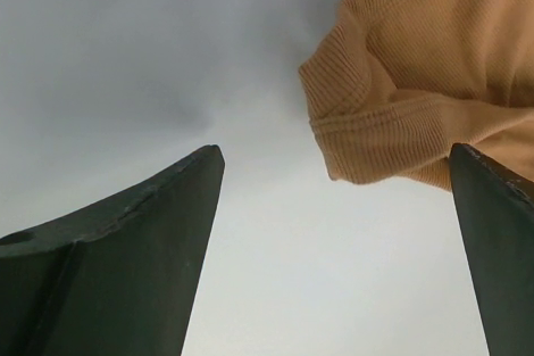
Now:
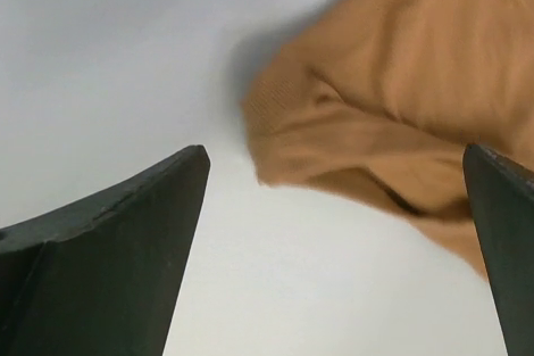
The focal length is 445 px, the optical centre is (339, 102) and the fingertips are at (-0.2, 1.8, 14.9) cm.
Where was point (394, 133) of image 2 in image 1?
[471, 110]
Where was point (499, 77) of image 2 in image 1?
out of view
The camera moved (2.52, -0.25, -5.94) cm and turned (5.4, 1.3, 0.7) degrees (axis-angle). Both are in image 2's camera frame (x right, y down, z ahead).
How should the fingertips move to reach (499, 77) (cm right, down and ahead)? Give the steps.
Match in image 1: out of view, so can't triangulate
Depth by eye ≈ 29.8 cm
Right of the camera = (x − centre x) × depth ÷ focal length = (499 − 339) × 29.8 ÷ 445 = 10.7 cm
Down from the camera = (y − centre y) × depth ÷ focal length = (77 − 102) × 29.8 ÷ 445 = -1.7 cm
Offset = (right, down, depth) − fingertips = (10.7, -1.7, 29.8) − (-0.2, 1.8, 14.9) = (10.9, -3.5, 14.9) cm
Between the fingers? no
